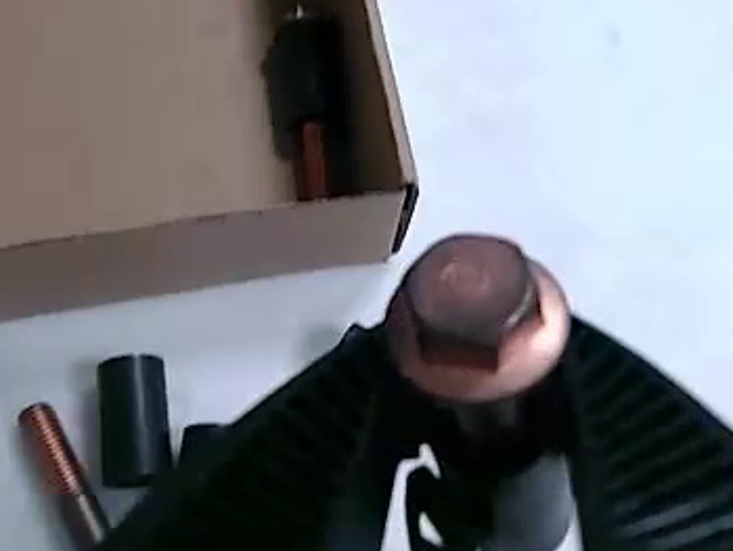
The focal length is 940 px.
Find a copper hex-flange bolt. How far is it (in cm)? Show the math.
Position in the image: (478, 313)
Opposite edges: (411, 270), (541, 376)
Size in pixels = √((541 − 411)² + (376 − 270)²) = 168 px
Physical size ≈ 2.0 cm
Distance = focal length × physical size / size in pixels = 940 × 2.0 / 168 = 11.2 cm
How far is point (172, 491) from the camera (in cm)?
9.4
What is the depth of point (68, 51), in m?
0.317
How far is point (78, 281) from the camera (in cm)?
26.4
